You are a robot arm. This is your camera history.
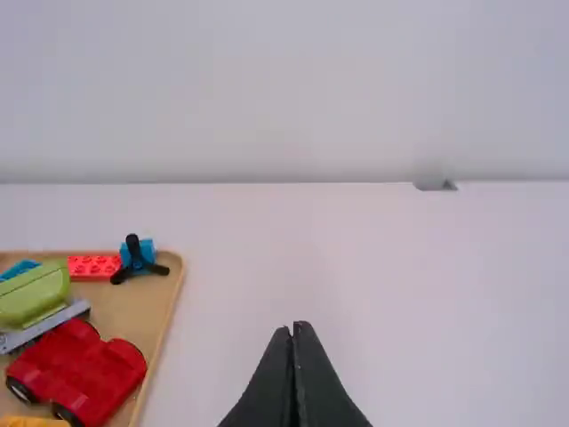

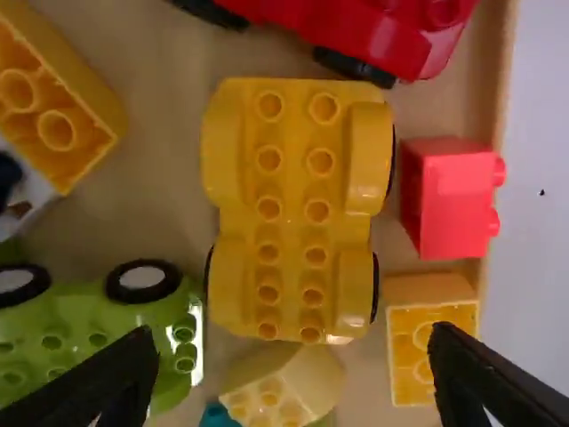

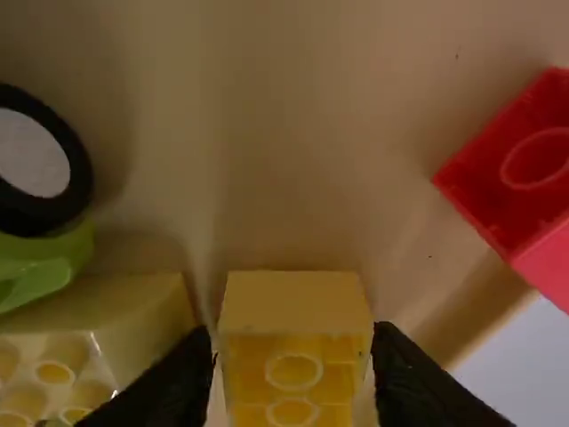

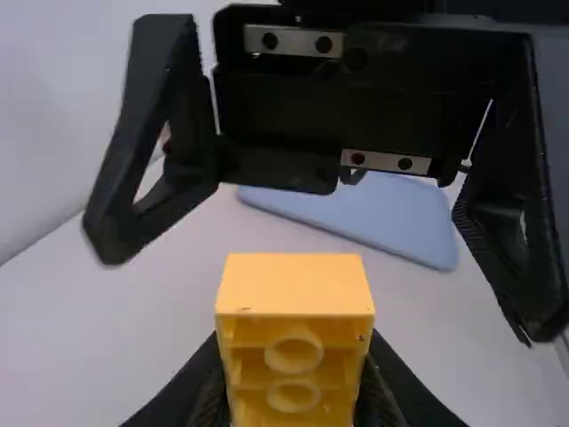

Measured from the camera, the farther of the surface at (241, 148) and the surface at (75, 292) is the surface at (75, 292).
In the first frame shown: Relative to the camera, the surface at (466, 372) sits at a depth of 287 mm.
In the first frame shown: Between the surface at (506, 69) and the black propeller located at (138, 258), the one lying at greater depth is the surface at (506, 69).
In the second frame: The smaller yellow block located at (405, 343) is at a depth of 132 mm.
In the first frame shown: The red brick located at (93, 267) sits 367 mm from the camera.
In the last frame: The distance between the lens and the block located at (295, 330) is 71 mm.
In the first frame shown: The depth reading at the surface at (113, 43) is 475 mm.
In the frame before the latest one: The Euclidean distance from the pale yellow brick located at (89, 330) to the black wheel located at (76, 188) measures 29 mm.
